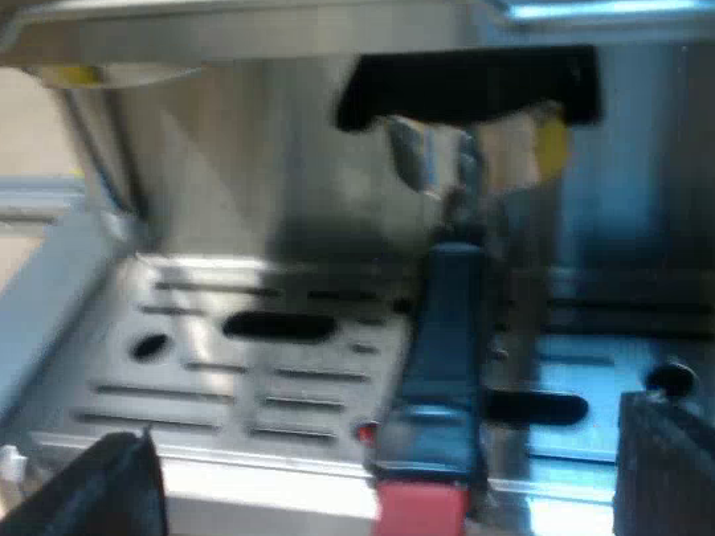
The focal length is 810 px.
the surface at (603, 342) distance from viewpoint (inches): 12.6
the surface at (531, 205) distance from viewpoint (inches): 13.2
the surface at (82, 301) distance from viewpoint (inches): 16.0
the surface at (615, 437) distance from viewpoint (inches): 11.3
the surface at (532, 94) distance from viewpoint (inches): 9.2
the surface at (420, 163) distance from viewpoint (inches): 10.0
